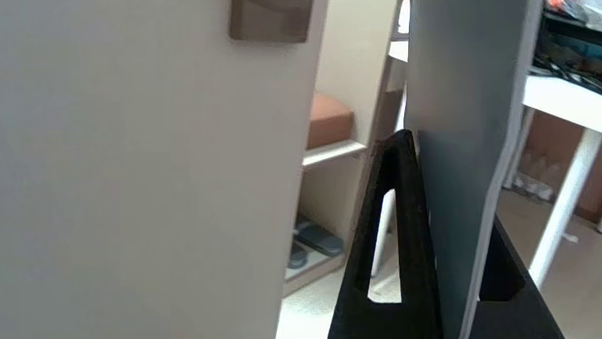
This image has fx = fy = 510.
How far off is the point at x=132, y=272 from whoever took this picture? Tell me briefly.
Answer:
Estimated at 21.2 inches.
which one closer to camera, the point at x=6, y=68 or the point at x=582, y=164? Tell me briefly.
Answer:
Closer: the point at x=6, y=68
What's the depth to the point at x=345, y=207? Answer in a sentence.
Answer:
That's 59.9 inches.
